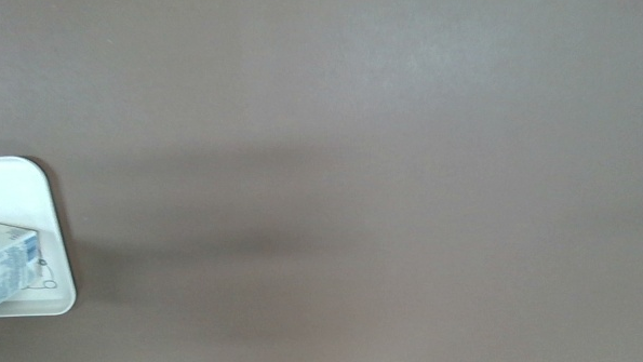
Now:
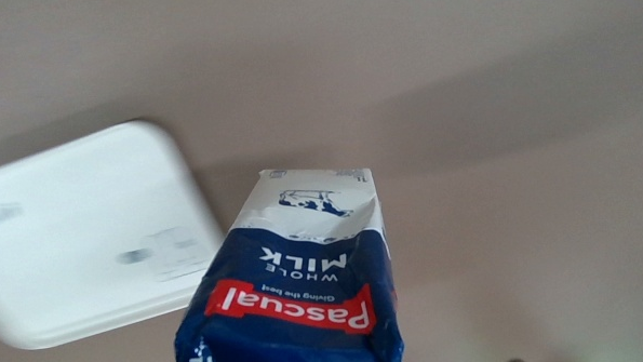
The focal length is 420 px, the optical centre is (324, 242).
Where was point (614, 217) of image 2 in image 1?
[400, 334]
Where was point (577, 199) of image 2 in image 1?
[370, 311]
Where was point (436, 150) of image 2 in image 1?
[258, 241]
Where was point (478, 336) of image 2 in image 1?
out of view
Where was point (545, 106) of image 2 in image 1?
[343, 230]
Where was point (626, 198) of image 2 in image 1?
[409, 320]
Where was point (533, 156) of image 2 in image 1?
[334, 266]
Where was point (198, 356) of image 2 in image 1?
moved
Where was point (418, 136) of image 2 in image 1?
[245, 227]
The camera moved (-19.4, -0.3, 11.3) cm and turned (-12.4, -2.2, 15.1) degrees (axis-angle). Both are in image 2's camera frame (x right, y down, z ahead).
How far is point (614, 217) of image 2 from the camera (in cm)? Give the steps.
Same point in image 1: (400, 334)
Lens distortion: small
Corrected for the turn = (400, 334) rotated by (12.4, 2.2, -15.1) degrees = (424, 218)
Parallax in x = 424 - 614 = -190 px
Pixels from centre = 424 - 324 = 100 px
Depth = (focal length * move right - pixels from centre * move ahead) / parallax = (420 * (-19.4) - 100 * 11.3) / (-190) = (-8148 - 1130) / (-190) = -9278 / (-190) = 48.8 cm
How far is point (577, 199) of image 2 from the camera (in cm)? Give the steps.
Same point in image 1: (370, 311)
Lens distortion: small
Corrected for the turn = (370, 311) rotated by (12.4, 2.2, -15.1) degrees = (390, 204)
Parallax in x = 390 - 577 = -187 px
Pixels from centre = 390 - 324 = 66 px
Depth = (focal length * move right - pixels from centre * move ahead) / parallax = (420 * (-19.4) - 66 * 11.3) / (-187) = (-8148 - 745.8) / (-187) = -8893.8 / (-187) = 47.6 cm
